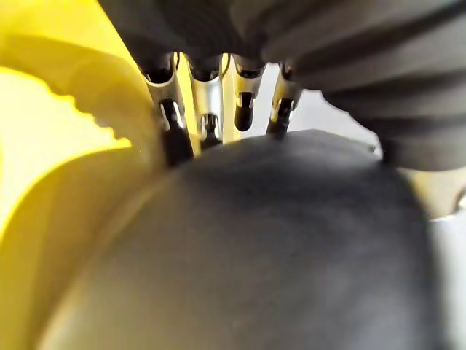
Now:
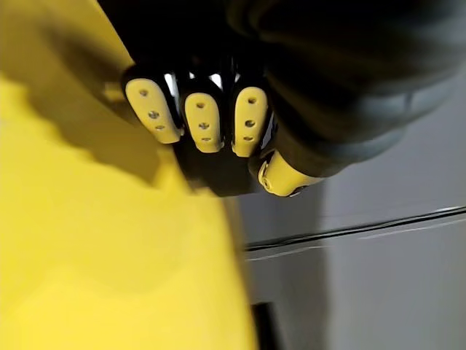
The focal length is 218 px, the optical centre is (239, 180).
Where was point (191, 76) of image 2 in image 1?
moved
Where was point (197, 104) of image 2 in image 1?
moved
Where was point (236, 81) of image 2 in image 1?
moved
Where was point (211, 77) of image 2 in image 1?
moved
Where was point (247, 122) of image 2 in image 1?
moved
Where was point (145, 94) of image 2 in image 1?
moved
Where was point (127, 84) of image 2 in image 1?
moved
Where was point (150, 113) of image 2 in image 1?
moved
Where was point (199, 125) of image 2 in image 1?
moved
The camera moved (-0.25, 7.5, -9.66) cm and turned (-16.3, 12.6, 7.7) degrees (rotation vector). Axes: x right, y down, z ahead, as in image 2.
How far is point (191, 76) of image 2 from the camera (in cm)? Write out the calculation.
Same point in image 1: it moved, so can't triangulate
Depth by eye ≈ 6.6 cm
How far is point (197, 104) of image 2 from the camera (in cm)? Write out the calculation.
Same point in image 1: it moved, so can't triangulate
Depth by eye ≈ 6.9 cm
